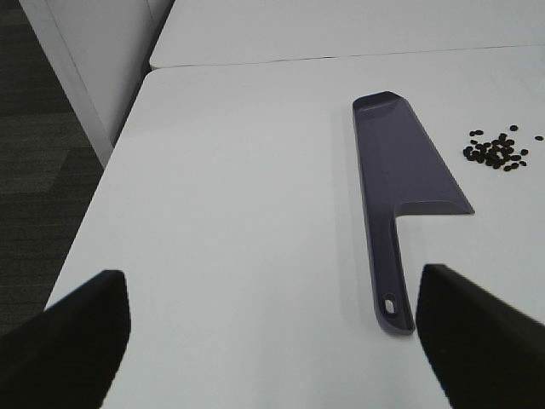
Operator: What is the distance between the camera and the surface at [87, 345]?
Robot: 9 cm.
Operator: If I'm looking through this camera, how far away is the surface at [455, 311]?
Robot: 10 cm.
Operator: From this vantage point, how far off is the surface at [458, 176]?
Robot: 48 cm.
